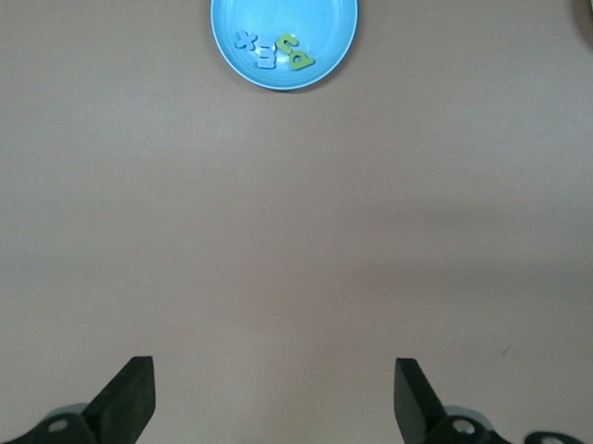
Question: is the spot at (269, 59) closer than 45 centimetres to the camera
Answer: no

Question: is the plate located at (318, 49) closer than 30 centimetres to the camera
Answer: no

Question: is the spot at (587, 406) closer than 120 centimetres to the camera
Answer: yes

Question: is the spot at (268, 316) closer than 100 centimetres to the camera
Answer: yes

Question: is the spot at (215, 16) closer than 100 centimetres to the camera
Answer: yes

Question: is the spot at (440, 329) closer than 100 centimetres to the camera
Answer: yes

